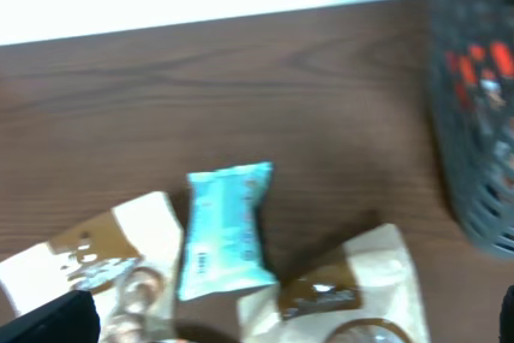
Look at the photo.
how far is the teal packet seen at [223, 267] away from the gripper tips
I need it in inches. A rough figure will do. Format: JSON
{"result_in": 10}
